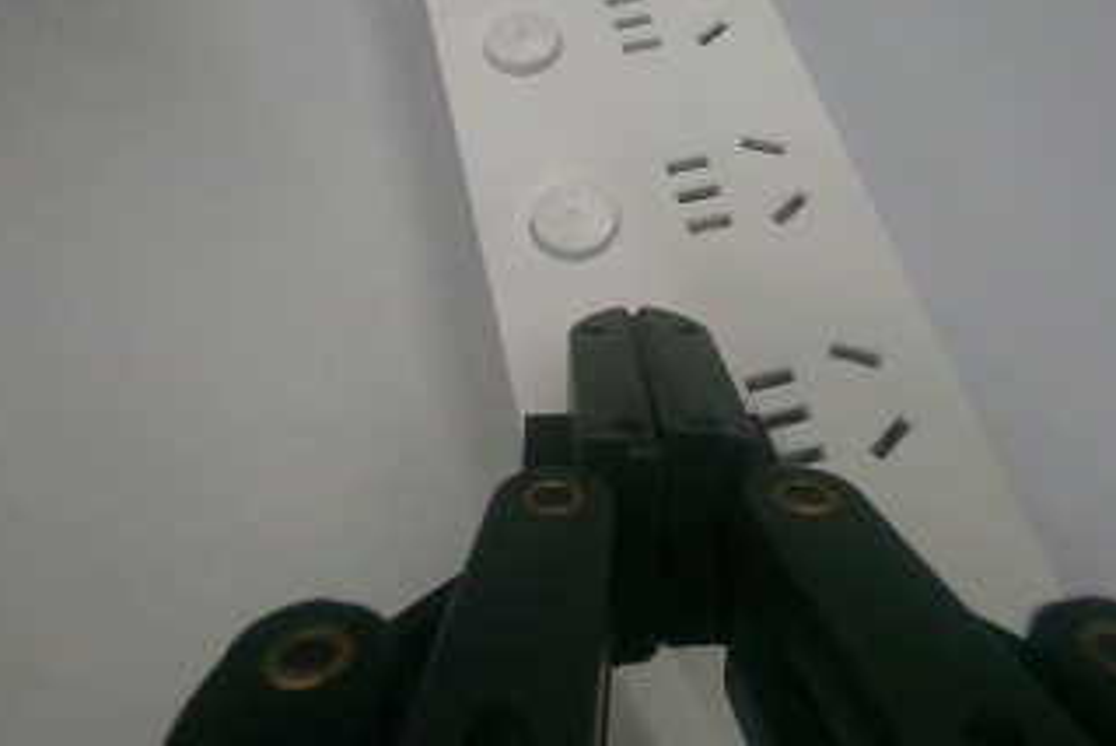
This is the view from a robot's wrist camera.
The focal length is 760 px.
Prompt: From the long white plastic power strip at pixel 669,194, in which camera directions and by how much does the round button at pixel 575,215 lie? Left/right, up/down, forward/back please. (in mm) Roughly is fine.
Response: left: 17 mm, then down: 4 mm, then back: 2 mm

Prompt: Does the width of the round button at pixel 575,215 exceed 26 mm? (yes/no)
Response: no

